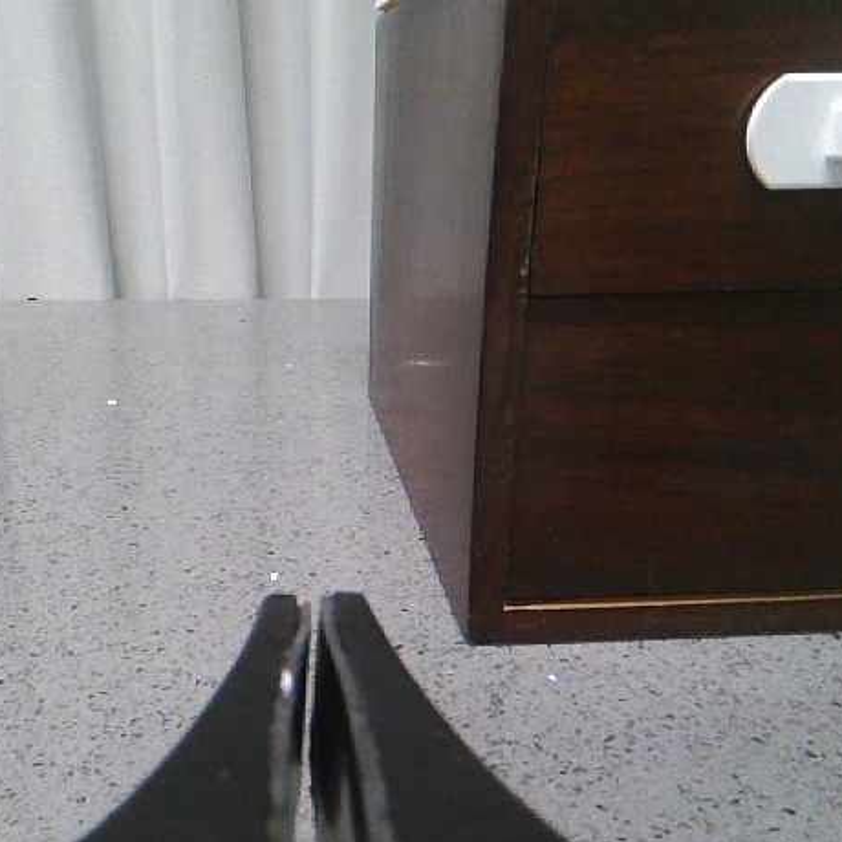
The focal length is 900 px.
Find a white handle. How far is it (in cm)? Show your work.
Position in the image: (820, 134)
Edges: (820, 74), (820, 189)
Span in pixels = 189 - 74 = 115 px
Actual span ≈ 2.9 cm
Distance = focal length × actual span / span in pixels = 900 × 2.9 / 115 = 22.7 cm
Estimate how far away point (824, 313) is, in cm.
26.1
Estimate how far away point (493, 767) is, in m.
0.24
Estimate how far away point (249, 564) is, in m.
0.34
